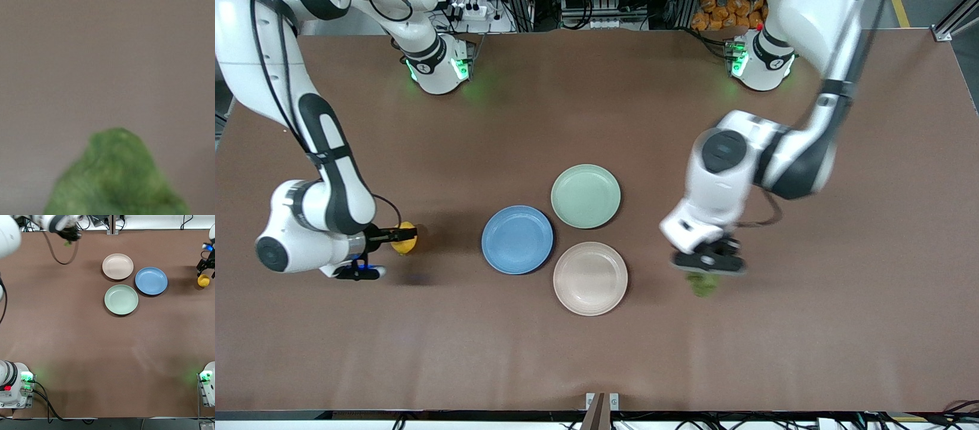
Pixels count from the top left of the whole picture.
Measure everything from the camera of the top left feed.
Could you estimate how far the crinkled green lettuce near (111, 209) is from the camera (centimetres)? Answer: It's 17.1 centimetres away.
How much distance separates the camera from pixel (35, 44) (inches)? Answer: The depth is 16.5 inches.
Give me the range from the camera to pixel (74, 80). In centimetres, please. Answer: Somewhere near 40.1 centimetres.
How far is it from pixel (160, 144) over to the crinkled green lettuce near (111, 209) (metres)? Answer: The distance is about 0.205 metres.
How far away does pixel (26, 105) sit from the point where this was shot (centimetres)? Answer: 41.0 centimetres from the camera.
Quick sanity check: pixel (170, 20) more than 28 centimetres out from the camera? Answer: yes
